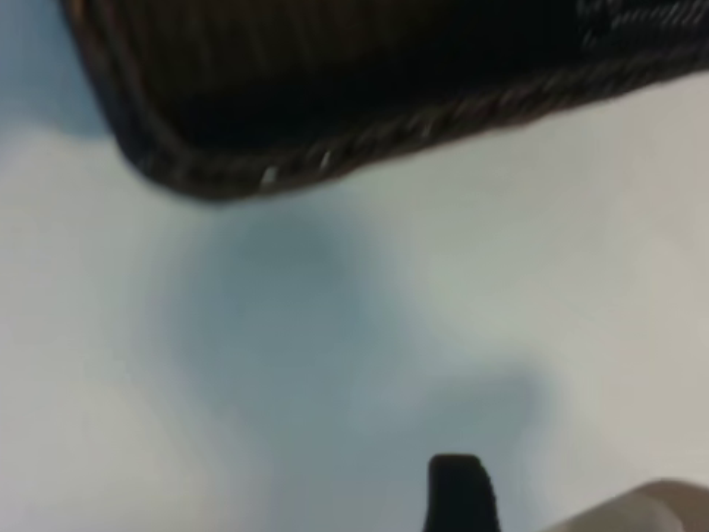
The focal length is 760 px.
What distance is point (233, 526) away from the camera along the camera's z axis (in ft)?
0.96

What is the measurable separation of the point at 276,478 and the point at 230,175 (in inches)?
4.92

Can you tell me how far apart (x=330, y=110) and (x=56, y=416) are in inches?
6.31

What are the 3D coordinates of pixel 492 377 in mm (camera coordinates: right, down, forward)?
(60, 49, 334)

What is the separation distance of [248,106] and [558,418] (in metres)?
0.19

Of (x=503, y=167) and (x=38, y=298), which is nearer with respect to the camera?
(x=38, y=298)

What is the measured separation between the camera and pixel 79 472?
0.900 feet

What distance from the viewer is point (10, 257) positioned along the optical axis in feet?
0.87

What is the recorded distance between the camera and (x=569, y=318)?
348 mm

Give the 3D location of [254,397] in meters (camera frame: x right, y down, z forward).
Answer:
(-0.039, 0.051, 0.296)

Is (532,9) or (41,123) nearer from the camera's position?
(41,123)

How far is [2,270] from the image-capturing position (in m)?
0.27

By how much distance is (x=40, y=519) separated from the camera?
273 mm

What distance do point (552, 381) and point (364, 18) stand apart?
181 mm

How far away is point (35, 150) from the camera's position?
26.9 centimetres

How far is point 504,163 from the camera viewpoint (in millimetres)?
336

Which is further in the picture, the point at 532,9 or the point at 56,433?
the point at 532,9

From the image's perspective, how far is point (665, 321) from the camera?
0.37 metres

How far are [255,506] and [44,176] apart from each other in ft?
0.48

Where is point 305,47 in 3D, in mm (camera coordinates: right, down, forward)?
(-20, -91, 314)
